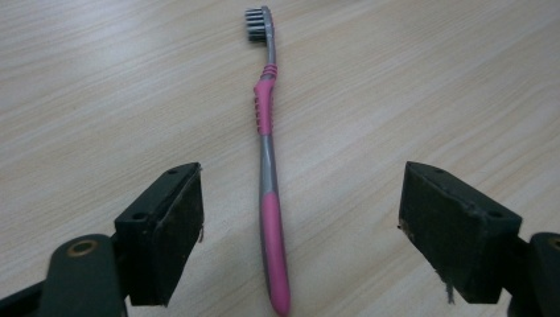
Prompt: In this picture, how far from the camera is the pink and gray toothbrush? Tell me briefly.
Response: Approximately 0.188 metres.

